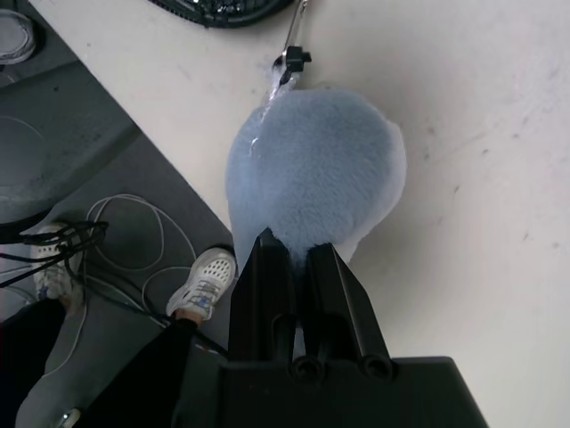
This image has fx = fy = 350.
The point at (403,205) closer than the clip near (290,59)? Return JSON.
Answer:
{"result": false}
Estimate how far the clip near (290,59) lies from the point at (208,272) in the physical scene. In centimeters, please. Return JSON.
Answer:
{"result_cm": 80.6}
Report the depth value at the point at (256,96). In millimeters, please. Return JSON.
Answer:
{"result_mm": 160}
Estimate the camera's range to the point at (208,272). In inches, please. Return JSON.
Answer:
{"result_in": 35.5}
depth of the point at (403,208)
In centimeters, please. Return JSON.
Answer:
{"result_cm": 18.9}
